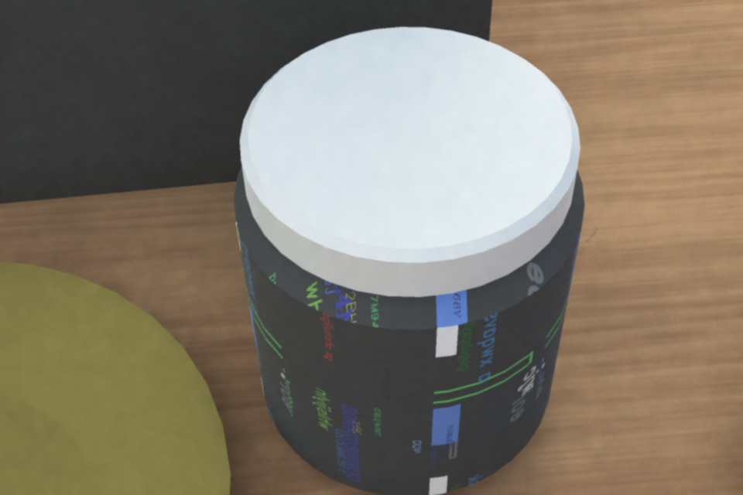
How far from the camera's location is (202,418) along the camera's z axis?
0.290 m

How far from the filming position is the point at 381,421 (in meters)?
0.260

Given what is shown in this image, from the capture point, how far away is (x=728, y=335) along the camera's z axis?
1.071 ft

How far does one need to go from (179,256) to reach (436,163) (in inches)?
5.45

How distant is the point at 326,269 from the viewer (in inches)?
9.02

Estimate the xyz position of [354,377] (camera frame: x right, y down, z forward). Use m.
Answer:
(-0.004, 0.029, 0.249)

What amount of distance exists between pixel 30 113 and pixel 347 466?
15.1 centimetres

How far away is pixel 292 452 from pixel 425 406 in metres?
0.062

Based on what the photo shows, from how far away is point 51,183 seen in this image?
0.363 metres

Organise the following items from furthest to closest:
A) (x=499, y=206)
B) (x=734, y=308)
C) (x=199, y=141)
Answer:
(x=199, y=141), (x=734, y=308), (x=499, y=206)

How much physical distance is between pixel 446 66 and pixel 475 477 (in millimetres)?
107

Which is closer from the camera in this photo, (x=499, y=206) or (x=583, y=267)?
(x=499, y=206)

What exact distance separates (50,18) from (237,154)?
0.250 feet

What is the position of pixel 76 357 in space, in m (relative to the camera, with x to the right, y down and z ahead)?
(-0.084, 0.031, 0.311)

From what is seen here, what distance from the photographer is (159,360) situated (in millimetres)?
303

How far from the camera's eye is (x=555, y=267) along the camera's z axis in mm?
241

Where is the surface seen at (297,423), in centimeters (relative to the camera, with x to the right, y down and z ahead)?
(-1.9, 4.5, 28.1)

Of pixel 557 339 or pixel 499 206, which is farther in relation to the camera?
pixel 557 339

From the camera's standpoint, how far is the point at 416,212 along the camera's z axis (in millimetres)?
227

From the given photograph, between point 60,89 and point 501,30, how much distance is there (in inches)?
6.83

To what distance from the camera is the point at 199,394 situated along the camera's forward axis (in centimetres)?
29.4

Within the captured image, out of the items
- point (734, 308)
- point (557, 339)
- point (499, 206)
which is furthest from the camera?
point (734, 308)
